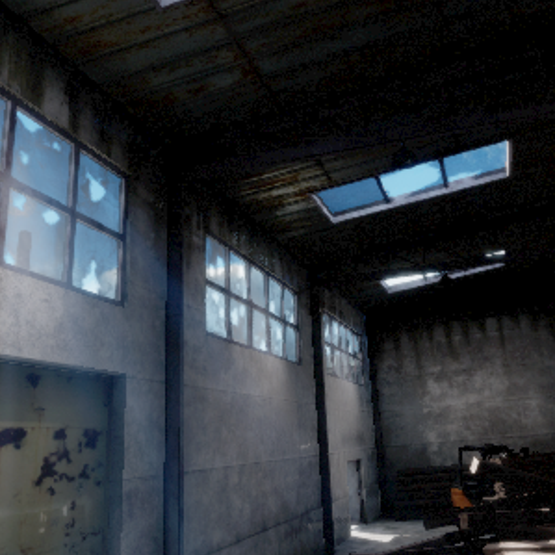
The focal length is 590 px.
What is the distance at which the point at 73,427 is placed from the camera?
7752mm

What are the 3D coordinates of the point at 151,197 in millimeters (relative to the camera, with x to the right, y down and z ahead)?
(-1939, -1276, 9794)

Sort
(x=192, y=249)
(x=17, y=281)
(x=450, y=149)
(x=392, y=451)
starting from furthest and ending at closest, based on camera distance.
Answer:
(x=392, y=451), (x=450, y=149), (x=192, y=249), (x=17, y=281)

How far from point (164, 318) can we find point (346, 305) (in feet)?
42.6

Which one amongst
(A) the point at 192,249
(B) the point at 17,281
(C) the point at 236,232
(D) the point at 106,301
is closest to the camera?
(B) the point at 17,281

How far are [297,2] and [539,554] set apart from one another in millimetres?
6890

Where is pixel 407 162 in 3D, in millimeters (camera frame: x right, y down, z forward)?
(2086, -1822, 9174)

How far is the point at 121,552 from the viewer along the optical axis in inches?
313

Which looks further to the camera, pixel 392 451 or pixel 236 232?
pixel 392 451

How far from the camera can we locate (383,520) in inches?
830

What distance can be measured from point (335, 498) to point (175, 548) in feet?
30.6

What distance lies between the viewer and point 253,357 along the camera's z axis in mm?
12863

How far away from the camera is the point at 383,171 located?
491 inches

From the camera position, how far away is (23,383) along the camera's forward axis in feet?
23.3

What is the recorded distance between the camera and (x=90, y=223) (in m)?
8.35

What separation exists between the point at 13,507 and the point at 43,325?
1.94 meters

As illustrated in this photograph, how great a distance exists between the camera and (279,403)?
45.8 ft

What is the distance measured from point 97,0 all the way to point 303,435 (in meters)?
11.2

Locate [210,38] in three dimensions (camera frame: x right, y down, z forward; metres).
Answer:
(-0.85, -3.22, 8.13)

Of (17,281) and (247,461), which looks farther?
(247,461)

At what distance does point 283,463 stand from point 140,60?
913 cm

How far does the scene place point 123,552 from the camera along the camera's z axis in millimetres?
7973

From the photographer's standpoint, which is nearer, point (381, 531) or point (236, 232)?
point (236, 232)
